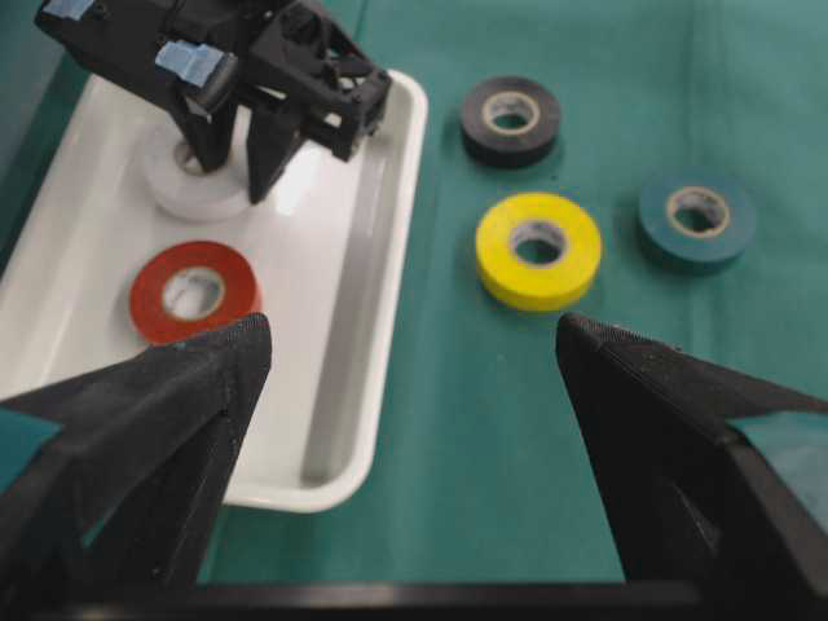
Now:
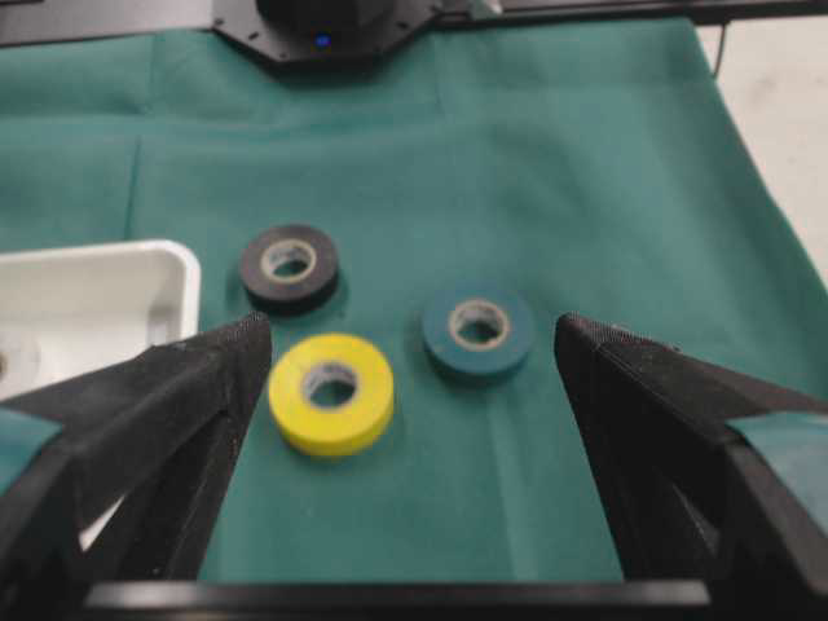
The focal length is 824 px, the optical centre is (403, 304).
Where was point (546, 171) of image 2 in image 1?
[791, 66]
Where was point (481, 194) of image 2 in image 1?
[718, 79]
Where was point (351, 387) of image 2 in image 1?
[556, 249]
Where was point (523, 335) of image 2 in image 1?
[742, 232]
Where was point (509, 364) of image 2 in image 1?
[721, 257]
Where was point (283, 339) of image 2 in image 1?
[496, 190]
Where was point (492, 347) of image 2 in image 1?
[707, 237]
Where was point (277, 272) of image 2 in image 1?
[496, 122]
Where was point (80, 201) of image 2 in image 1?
hidden
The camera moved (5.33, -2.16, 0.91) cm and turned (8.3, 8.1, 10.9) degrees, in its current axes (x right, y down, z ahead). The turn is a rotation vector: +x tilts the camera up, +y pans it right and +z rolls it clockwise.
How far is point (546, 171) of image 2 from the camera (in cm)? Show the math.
Match in image 1: (791, 66)
Lens distortion: small
Without the rotation = (791, 66) rotated by (-8.3, -8.1, -10.9) degrees = (611, 147)
Disparity in x = 611 - 546 = 65 px
Pixels from centre = 611 - 403 = 208 px
Depth = (focal length * move right - pixels from centre * move ahead) / disparity = (824 * 5.33 - 208 * 0.91) / 65 = (4391.92 - 189.28) / 65 = 4202.64 / 65 = 64.7 cm
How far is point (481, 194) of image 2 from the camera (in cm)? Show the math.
Match in image 1: (718, 79)
Lens distortion: small
Without the rotation = (718, 79) rotated by (-8.3, -8.1, -10.9) degrees = (550, 168)
Disparity in x = 550 - 481 = 69 px
Pixels from centre = 550 - 403 = 147 px
Depth = (focal length * move right - pixels from centre * move ahead) / disparity = (824 * 5.33 - 147 * 0.91) / 69 = (4391.92 - 133.77) / 69 = 4258.15 / 69 = 61.7 cm
